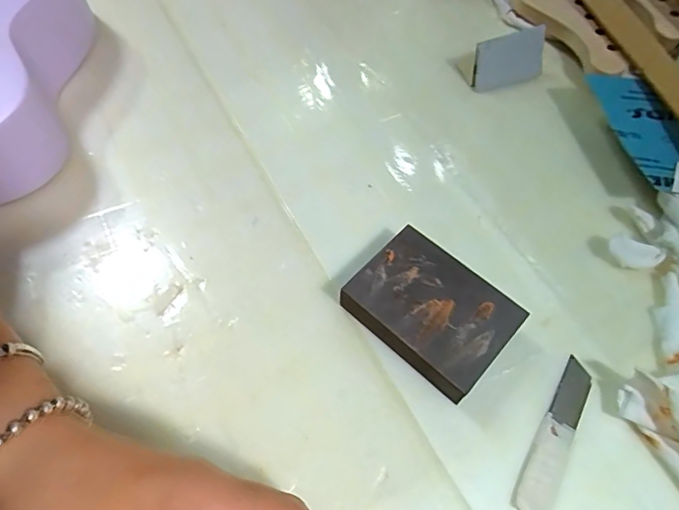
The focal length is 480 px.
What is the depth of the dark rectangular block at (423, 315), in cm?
31.0
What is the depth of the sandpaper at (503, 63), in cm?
42.8
